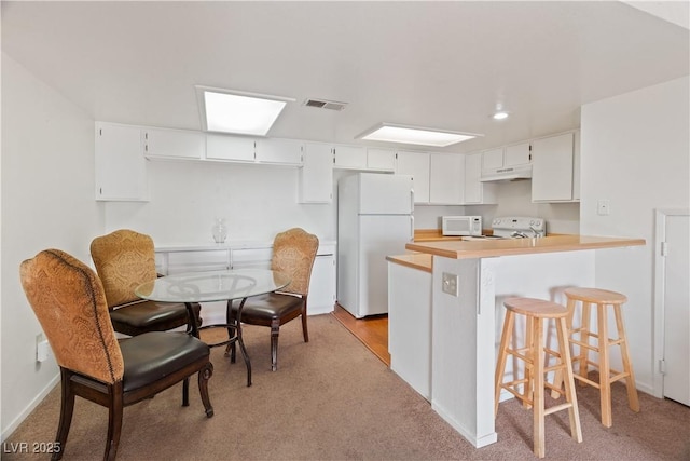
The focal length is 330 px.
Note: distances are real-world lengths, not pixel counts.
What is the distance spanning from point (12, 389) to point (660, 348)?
12.9 feet

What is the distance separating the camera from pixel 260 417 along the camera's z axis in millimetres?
1981

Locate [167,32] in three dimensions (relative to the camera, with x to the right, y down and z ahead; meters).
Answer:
(-0.85, -0.94, 1.58)

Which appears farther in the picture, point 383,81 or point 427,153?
point 427,153

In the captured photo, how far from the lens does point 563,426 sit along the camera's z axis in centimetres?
187

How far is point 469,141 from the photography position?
3.95m

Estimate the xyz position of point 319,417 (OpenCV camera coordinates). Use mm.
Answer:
(-151, 1115, 1980)

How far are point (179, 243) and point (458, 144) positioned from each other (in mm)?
3459

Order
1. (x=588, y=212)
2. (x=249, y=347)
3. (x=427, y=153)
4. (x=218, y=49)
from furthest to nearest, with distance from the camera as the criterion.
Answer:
(x=427, y=153) → (x=249, y=347) → (x=588, y=212) → (x=218, y=49)

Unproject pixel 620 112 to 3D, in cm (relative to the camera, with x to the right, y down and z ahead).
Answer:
(196, -84, 236)

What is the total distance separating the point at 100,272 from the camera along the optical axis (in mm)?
2635

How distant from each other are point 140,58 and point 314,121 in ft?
4.95

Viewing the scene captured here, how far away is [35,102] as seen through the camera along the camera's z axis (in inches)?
81.7

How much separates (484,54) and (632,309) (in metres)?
2.03

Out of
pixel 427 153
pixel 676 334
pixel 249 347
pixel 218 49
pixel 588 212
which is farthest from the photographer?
pixel 427 153

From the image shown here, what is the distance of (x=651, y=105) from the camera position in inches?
86.9

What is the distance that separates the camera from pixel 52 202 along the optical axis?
7.41 ft

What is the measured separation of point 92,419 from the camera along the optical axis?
1.95 m

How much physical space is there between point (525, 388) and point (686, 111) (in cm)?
198

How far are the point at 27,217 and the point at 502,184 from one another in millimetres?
4886

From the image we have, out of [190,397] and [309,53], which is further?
[190,397]

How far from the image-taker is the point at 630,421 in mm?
1921

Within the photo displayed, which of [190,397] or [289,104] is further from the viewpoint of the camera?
[289,104]
